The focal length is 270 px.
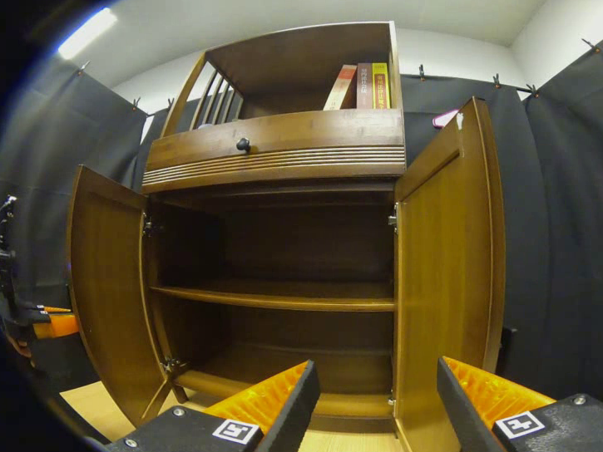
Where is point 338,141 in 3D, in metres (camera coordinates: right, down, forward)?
(0.062, -0.176, 0.465)

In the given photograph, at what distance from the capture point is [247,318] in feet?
2.990

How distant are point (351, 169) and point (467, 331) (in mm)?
357

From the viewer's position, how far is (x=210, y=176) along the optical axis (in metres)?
0.524

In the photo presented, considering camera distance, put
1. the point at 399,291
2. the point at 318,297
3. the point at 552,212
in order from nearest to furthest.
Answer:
the point at 399,291
the point at 318,297
the point at 552,212

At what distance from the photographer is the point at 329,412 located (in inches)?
17.89

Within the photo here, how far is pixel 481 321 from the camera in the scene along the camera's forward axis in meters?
0.132

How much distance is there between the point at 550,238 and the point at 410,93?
960 mm

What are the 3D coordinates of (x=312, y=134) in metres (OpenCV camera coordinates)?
(0.013, -0.198, 0.484)

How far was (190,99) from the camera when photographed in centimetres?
137.3

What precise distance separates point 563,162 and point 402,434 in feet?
3.889

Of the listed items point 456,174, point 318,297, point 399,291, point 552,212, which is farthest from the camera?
point 552,212

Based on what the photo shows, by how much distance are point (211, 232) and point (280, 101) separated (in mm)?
648

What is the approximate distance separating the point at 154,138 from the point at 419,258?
4.680 ft

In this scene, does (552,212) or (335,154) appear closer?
(335,154)

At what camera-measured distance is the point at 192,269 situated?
2.489 feet

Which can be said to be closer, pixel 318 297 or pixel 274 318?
pixel 318 297

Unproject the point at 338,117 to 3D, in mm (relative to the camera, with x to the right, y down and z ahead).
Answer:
(60, -240, 478)

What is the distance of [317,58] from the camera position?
76.3cm

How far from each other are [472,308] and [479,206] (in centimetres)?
8.2

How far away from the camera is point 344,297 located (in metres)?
0.499

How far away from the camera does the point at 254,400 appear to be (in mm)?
99

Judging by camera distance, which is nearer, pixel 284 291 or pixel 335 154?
pixel 335 154
